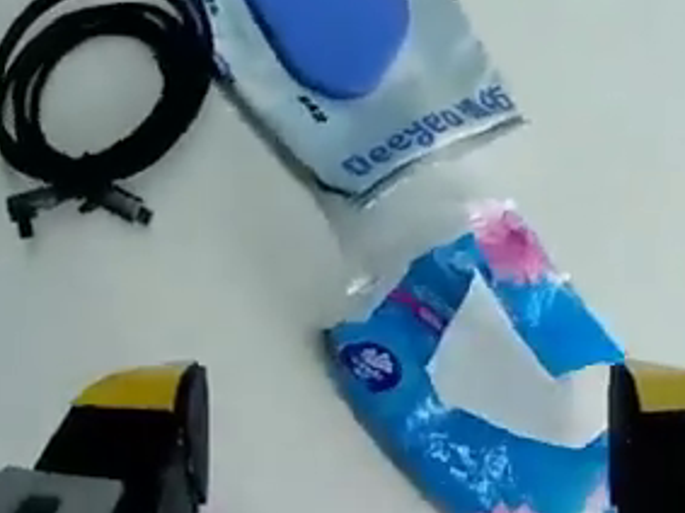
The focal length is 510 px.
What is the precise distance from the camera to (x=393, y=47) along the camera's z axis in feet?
0.766

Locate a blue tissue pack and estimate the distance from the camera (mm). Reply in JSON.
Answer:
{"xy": [480, 388], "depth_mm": 146}

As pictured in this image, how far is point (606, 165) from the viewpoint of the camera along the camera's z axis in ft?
0.834

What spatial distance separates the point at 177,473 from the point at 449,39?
0.757 feet

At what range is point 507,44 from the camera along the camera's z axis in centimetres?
26.3

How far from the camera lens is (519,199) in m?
0.241

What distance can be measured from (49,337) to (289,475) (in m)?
0.113

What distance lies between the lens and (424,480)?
0.192m

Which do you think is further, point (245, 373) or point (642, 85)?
point (642, 85)

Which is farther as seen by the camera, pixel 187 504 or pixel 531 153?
pixel 531 153

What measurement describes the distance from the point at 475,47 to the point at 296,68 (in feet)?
0.305

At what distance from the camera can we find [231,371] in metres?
0.203

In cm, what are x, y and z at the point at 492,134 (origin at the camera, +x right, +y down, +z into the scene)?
(7.0, -5.6, 22.8)

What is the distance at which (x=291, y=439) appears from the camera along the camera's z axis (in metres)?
0.201

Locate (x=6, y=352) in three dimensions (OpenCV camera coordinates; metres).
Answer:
(-0.146, 0.050, 0.188)

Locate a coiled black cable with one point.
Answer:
[95,90]

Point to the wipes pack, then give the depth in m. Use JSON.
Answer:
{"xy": [325, 13], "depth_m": 0.233}

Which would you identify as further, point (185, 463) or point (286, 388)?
point (286, 388)

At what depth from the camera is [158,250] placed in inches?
8.22

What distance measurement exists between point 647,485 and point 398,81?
207 mm
